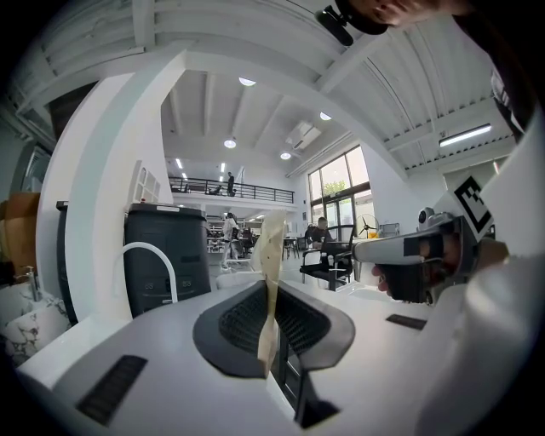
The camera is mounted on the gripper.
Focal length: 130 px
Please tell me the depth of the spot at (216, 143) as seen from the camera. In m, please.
5.3 m

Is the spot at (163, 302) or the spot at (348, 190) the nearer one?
the spot at (163, 302)

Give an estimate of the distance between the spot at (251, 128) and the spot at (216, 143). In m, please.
1.8 m

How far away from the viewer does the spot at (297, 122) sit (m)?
4.5 m

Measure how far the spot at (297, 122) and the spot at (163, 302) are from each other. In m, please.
6.2 m

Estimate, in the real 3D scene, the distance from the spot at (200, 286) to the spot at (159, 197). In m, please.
2.4 m

